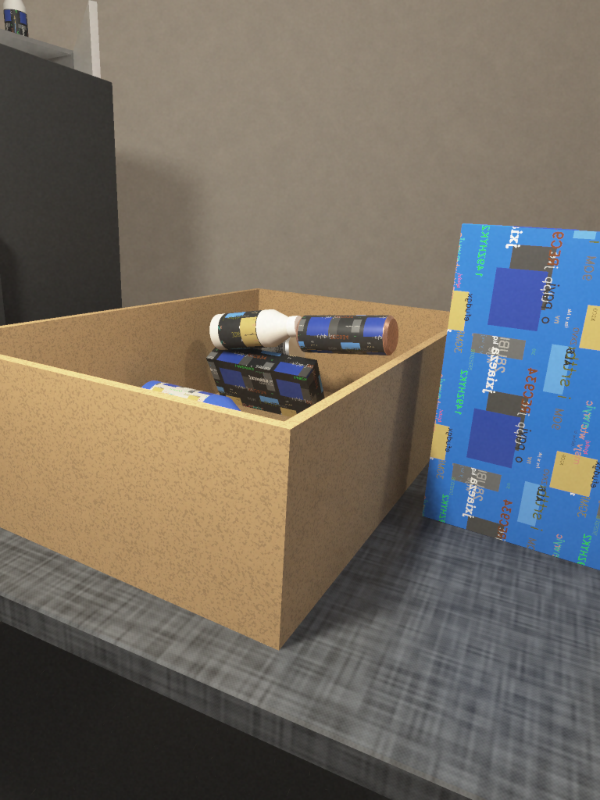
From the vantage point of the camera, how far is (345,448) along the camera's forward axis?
44.4 cm

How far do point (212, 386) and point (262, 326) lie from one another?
20.1 centimetres

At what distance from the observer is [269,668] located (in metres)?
0.384

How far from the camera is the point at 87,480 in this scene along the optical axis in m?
0.454

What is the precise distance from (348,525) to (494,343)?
0.214m

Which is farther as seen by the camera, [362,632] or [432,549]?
[432,549]

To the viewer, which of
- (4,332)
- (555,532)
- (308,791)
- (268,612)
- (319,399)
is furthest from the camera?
(308,791)

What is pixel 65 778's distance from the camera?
1101mm

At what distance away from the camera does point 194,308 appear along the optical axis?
86.2cm

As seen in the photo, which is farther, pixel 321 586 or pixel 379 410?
pixel 379 410

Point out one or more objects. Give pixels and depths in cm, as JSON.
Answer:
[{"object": "bottle", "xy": [251, 329], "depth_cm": 79.5}]

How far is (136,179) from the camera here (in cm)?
271.9

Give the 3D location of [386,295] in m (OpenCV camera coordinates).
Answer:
(0.485, -0.586, 3.133)

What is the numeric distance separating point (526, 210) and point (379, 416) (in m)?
3.078

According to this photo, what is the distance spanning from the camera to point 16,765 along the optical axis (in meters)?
1.122

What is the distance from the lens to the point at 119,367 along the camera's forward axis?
0.745m

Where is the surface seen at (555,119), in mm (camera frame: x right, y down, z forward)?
(1376, -1506, 2998)

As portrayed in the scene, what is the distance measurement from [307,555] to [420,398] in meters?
0.280
